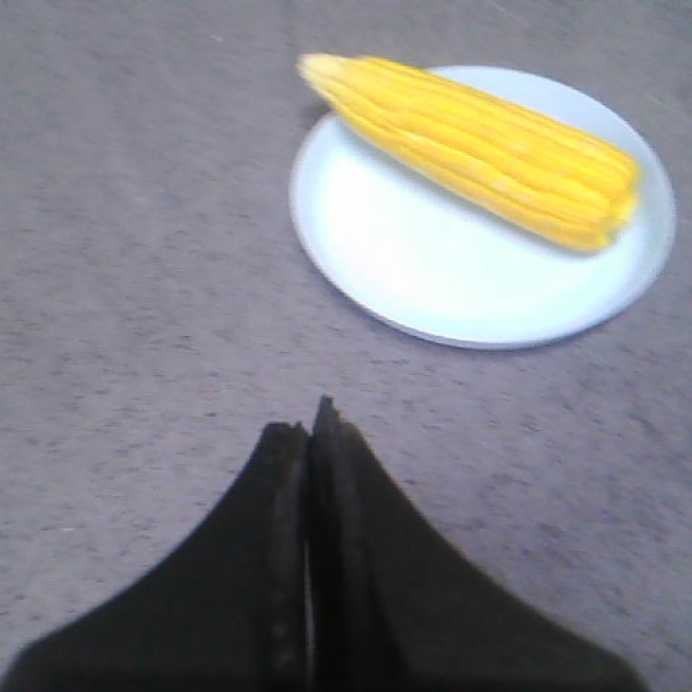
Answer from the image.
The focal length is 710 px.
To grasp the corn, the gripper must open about five centimetres.
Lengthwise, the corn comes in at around nineteen centimetres.
